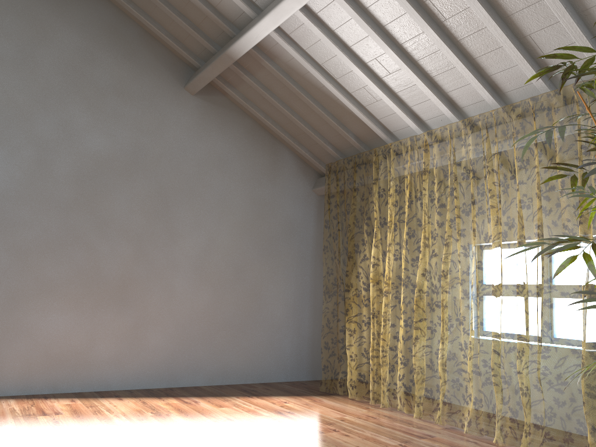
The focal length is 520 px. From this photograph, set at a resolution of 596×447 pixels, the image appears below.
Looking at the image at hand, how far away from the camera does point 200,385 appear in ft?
18.2

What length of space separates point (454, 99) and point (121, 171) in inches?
131

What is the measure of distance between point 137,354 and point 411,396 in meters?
9.98

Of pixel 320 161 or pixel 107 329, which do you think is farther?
pixel 320 161

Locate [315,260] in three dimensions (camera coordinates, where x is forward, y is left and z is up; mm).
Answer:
(6526, -224, -467)

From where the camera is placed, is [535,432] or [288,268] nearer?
[288,268]

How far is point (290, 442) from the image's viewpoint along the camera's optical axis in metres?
3.54

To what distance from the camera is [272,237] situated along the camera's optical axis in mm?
6213

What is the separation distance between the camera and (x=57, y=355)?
4831 mm

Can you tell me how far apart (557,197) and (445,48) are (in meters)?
8.62

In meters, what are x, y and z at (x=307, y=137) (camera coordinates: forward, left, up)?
(6.05, -0.11, 1.01)

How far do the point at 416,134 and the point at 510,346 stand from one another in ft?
27.0

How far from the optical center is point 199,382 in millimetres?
5551

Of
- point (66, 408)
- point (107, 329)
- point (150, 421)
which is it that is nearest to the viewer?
point (150, 421)

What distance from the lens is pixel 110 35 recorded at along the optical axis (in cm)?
539

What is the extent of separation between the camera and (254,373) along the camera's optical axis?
5.91 meters

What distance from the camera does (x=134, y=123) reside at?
5439 millimetres

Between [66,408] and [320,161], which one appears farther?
[320,161]

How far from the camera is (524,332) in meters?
15.8

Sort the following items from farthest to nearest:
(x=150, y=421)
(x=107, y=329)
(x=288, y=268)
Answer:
(x=288, y=268) > (x=107, y=329) > (x=150, y=421)

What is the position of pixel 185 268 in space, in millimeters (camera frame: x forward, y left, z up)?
(5587, 1213, -488)

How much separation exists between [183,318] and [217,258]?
752mm

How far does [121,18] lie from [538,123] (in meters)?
9.24
